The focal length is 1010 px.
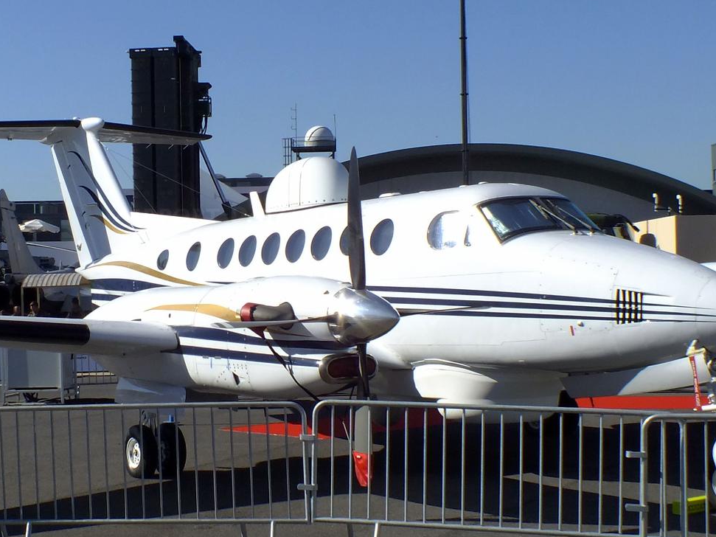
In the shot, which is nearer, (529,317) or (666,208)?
(529,317)

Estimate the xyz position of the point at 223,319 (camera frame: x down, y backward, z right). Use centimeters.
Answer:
(48, -953, -128)

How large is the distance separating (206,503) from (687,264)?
4.67 meters

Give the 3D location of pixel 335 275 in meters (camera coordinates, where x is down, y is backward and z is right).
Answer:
(0.07, -10.29, -0.24)

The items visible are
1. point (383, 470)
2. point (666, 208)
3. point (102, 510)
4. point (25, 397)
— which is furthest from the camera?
point (666, 208)

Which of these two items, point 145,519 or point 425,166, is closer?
point 145,519

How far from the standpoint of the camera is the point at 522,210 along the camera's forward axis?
963 cm

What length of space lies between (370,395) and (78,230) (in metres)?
8.02

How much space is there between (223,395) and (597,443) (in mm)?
4832

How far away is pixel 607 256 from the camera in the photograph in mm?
8865

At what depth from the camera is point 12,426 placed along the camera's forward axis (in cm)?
1277

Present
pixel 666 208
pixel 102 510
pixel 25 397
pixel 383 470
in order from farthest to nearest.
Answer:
pixel 666 208 → pixel 25 397 → pixel 383 470 → pixel 102 510

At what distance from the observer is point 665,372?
9757mm

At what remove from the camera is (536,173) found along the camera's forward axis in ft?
138

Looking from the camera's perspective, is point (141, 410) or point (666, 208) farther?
point (666, 208)

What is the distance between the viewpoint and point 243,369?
9.42 m

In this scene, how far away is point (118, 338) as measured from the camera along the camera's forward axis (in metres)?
9.89

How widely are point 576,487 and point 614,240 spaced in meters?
2.30

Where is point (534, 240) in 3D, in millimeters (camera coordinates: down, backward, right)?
(-262, -9288, 1563)

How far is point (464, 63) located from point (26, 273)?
30.2 feet

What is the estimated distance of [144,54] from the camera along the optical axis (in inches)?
1046

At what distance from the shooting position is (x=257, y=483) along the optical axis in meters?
9.70

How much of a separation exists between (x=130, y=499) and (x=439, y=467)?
10.5ft
